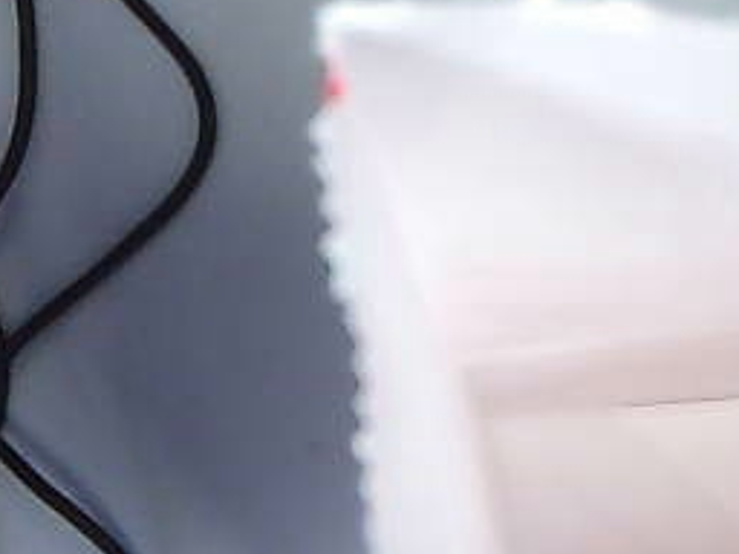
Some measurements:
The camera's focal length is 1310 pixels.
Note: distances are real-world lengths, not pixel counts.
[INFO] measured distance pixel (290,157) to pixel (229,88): 0.9 in
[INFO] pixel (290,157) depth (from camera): 14.1 in
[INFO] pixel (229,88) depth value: 14.2 in
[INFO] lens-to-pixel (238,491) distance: 14.4 in
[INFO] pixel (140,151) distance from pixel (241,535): 4.2 in
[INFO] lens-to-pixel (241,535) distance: 14.4 in
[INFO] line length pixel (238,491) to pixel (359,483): 1.3 in
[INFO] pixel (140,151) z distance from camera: 14.5 in
